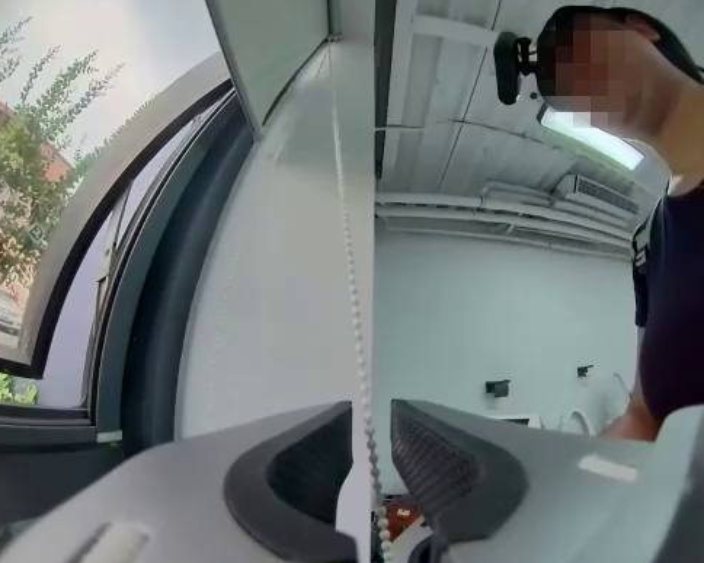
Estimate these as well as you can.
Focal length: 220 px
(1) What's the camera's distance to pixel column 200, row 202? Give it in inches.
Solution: 10.5 inches.
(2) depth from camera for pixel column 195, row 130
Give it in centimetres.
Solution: 27.5 centimetres.
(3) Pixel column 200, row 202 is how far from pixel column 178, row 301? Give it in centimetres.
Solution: 13.7 centimetres.
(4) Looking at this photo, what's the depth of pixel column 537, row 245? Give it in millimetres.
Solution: 1994 millimetres.
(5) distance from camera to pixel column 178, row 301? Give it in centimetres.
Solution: 22.5 centimetres.
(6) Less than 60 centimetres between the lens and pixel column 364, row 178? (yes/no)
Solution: Yes.
